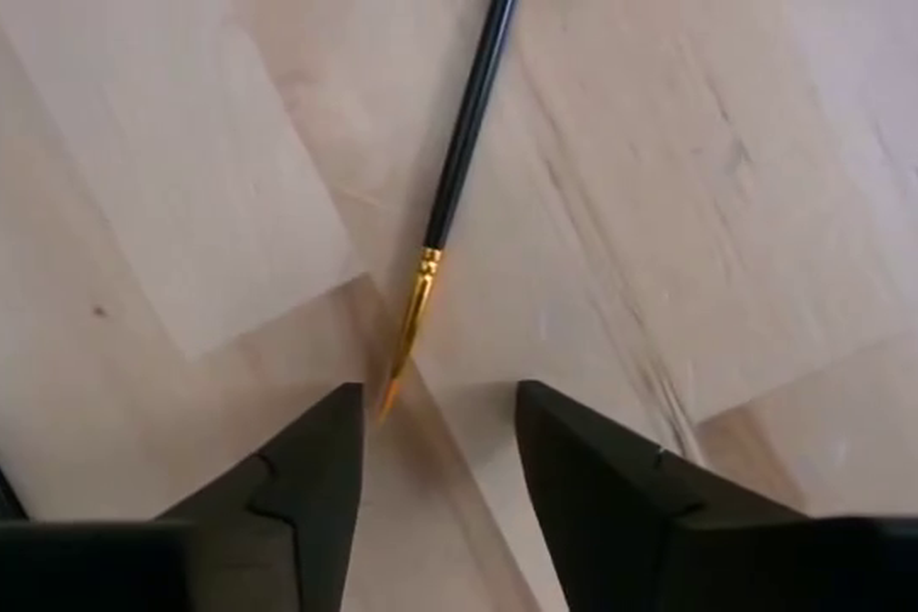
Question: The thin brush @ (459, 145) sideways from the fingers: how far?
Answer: Right by 0.001m

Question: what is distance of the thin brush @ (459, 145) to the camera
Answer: 0.097m

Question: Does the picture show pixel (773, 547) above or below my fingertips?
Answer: Below

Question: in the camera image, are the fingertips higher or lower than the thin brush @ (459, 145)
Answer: Lower

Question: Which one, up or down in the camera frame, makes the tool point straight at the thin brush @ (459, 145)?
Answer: Up

